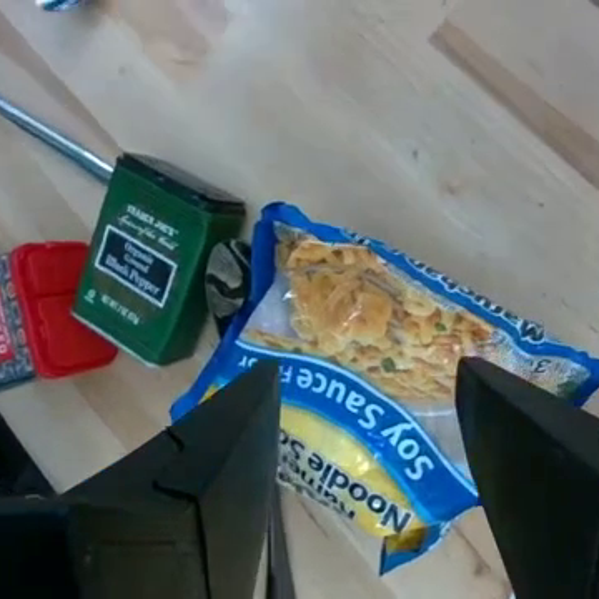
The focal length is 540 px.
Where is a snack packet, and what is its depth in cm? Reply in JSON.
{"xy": [366, 323], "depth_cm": 18.2}
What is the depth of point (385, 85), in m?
0.219
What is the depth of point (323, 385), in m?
0.186
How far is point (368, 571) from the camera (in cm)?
24.5
